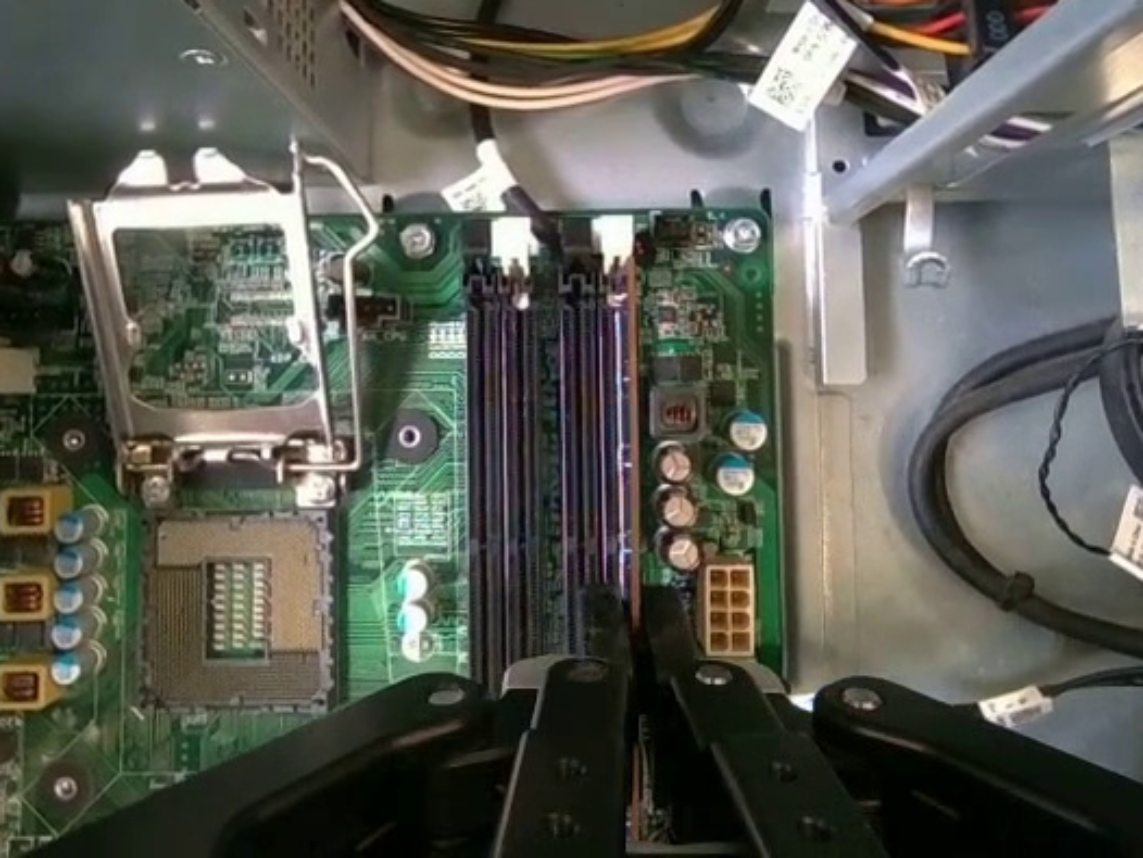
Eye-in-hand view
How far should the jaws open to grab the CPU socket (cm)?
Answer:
4.0 centimeters
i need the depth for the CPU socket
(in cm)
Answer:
18.5 centimeters
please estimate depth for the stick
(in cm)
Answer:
17.7 centimeters
